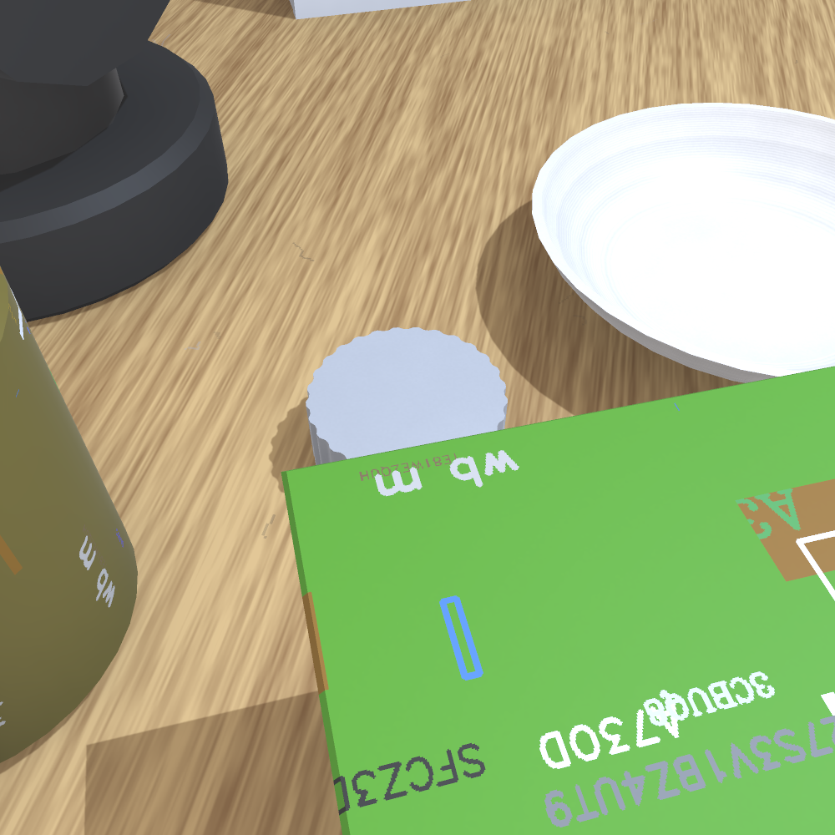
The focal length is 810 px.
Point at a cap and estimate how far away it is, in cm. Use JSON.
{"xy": [402, 394], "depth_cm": 20.2}
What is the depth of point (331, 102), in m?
0.343
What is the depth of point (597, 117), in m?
0.334
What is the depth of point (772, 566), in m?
0.104
